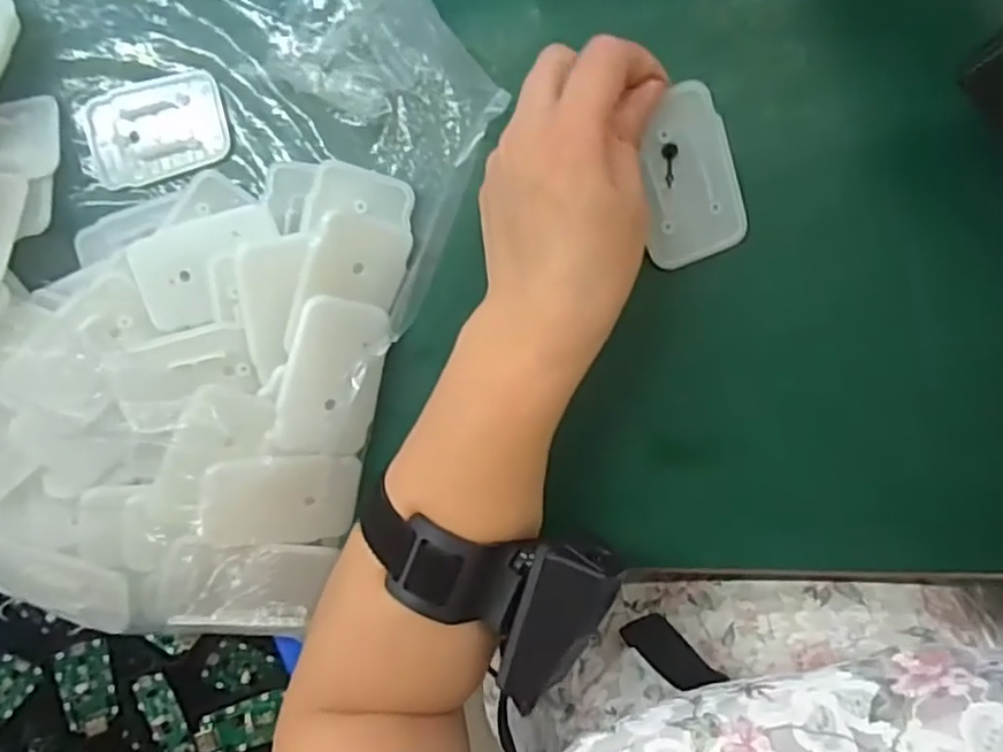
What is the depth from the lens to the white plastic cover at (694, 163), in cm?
30.2
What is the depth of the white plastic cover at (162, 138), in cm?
33.8
